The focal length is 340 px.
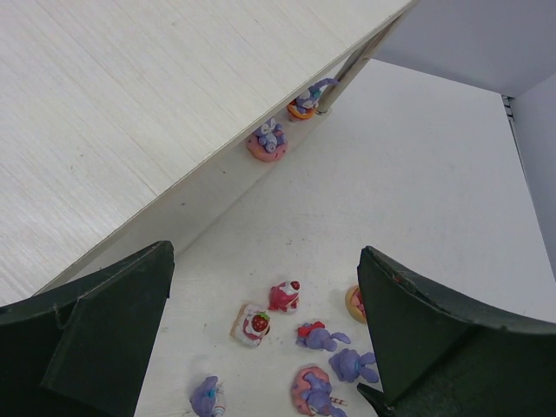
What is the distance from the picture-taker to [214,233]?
0.514 meters

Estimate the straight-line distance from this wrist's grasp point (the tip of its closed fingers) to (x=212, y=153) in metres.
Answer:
0.056

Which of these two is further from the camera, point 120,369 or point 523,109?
point 523,109

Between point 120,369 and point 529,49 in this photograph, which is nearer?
point 120,369

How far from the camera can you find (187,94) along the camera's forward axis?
17.3 centimetres

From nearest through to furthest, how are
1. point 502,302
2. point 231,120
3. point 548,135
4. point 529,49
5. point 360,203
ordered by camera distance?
point 231,120 → point 360,203 → point 502,302 → point 529,49 → point 548,135

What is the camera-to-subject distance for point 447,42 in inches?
29.30

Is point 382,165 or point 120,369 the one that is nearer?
point 120,369

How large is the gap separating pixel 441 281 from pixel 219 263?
1.368 feet

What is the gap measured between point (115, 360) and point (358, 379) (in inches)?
19.67

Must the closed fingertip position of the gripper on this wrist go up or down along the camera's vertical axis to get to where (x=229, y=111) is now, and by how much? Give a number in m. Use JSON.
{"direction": "up", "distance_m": 0.070}

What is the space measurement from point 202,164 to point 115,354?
95 millimetres

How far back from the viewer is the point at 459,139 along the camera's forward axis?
0.780 meters

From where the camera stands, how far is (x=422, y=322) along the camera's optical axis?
8.3 cm

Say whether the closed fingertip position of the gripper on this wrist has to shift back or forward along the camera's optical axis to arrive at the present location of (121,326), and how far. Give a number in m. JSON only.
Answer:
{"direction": "back", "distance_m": 0.048}

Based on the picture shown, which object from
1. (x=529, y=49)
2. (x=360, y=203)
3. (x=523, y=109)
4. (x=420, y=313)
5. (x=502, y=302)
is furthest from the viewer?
(x=523, y=109)

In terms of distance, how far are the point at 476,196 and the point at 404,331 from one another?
764mm

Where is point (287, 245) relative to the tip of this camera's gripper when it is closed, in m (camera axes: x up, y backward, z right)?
(-0.036, -0.400, 0.022)

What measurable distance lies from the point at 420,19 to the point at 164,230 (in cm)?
65.4

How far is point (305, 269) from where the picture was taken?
1.794 ft

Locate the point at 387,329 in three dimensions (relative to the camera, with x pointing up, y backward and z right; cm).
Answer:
(-3.8, -11.0, 3.6)

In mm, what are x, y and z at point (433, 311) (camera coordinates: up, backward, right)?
(-23, -78, 36)

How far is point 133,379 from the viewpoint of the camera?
0.111 meters

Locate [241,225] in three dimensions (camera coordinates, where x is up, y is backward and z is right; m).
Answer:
(-0.020, -0.533, -0.055)

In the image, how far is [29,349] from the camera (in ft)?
0.211

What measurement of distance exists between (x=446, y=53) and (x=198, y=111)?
2.631 ft

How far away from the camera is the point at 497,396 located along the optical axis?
0.059m
